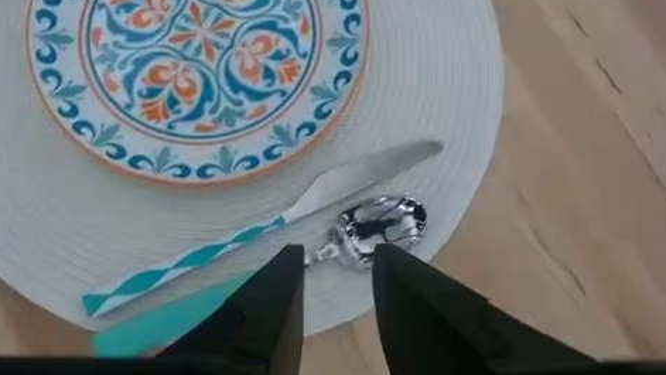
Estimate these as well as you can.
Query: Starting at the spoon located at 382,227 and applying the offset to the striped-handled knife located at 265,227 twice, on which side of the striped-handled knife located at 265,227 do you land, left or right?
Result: Left
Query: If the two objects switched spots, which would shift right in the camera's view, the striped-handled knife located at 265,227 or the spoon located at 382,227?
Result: The striped-handled knife
